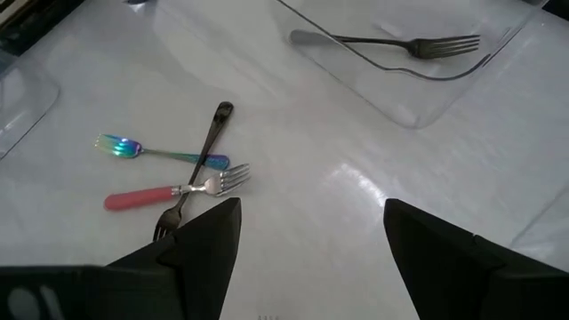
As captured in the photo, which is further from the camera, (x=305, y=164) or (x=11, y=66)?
(x=11, y=66)

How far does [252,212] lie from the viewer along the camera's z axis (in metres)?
0.31

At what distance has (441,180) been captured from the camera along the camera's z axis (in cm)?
28.0

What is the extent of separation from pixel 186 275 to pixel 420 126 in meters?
0.29

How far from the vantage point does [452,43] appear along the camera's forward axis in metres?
0.32

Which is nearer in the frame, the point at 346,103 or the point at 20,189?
the point at 346,103

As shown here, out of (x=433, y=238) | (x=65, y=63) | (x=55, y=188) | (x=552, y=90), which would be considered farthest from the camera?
(x=65, y=63)

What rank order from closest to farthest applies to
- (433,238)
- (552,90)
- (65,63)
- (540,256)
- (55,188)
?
(433,238) → (540,256) → (552,90) → (55,188) → (65,63)

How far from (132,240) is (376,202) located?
280 mm

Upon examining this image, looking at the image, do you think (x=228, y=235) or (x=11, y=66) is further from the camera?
(x=11, y=66)

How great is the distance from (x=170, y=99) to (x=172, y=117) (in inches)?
1.20

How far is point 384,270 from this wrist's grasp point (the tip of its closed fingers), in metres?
0.19

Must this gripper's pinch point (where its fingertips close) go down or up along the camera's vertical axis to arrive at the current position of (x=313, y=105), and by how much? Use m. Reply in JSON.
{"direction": "up", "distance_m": 0.086}

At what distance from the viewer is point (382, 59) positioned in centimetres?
33.7

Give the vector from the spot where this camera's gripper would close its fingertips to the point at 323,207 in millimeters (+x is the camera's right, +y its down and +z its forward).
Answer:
(26, 27, 189)

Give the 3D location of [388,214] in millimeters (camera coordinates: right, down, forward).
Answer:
(36, 18, 103)

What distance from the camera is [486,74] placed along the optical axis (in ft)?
0.99

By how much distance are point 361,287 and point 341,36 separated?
0.29 metres

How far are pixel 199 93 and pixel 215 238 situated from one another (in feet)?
1.12

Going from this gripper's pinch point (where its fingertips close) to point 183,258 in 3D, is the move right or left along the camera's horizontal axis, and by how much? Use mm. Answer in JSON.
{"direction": "left", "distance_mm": 33}

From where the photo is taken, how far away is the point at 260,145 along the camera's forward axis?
338 mm

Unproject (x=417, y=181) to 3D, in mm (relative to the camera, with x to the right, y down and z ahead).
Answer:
(128, 18, 285)

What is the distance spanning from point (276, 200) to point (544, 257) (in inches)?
9.45

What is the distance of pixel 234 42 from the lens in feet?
1.31

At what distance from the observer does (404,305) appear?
25.3 cm

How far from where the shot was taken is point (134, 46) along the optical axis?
1.462ft

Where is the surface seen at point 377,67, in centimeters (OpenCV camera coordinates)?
(10.4, -11.1, 33.4)
